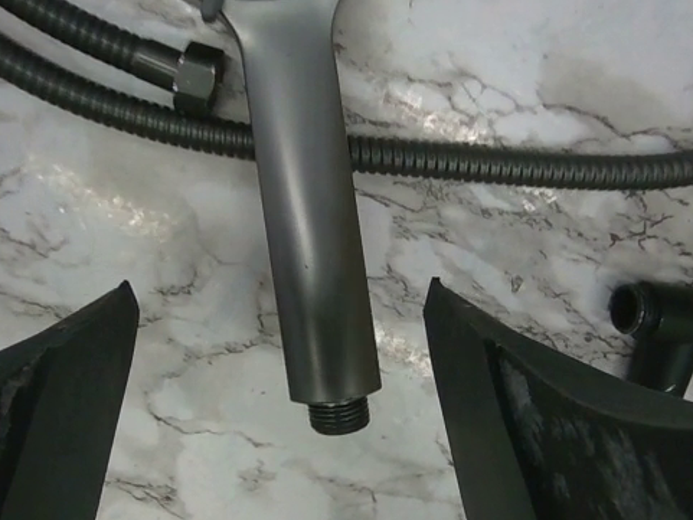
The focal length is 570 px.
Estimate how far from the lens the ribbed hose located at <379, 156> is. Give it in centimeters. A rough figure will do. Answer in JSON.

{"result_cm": 21}

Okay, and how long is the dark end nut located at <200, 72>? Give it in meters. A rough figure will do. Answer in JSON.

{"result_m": 0.02}

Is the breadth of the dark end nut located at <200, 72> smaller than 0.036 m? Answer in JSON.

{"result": true}

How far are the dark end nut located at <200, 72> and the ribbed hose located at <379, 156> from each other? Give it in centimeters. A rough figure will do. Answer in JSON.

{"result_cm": 7}

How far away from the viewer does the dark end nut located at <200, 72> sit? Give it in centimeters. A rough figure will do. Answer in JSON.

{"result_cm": 19}

